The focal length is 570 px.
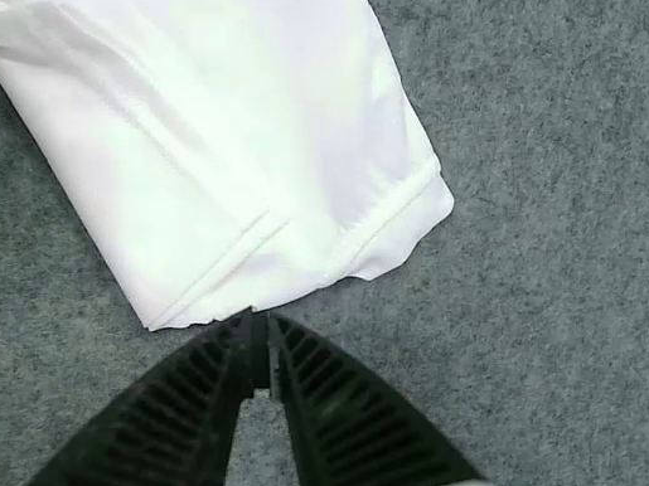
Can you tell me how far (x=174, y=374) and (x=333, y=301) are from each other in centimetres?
16.4

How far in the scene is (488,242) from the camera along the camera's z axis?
11.02 inches

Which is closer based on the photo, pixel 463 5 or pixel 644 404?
pixel 463 5

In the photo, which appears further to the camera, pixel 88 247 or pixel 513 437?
pixel 513 437

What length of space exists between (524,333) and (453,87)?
0.131m

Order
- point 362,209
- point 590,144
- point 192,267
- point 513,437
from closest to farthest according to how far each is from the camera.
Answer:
point 192,267 → point 362,209 → point 590,144 → point 513,437

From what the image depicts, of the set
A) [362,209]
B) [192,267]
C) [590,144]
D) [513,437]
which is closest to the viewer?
[192,267]

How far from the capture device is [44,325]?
23.4 centimetres

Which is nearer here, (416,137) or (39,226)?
(39,226)

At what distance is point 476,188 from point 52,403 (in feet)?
0.699

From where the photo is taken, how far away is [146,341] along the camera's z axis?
0.247 meters

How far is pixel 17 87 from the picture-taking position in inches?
7.76

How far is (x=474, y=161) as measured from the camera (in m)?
0.267

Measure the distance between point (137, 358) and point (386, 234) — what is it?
0.399ft

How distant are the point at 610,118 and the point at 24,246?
269 mm

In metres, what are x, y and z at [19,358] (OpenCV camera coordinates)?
(-0.127, 0.048, 0.235)

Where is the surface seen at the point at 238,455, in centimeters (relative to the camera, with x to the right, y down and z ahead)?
(-4.1, 10.2, 27.2)

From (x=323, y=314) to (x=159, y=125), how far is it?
0.113m

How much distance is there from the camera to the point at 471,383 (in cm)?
29.9

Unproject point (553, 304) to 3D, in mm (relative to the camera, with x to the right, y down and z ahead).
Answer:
(118, 31, 299)

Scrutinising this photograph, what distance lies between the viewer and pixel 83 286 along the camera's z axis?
235 mm

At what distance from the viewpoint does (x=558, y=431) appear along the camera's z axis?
12.68 inches

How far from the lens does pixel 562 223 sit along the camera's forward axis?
28.8 cm
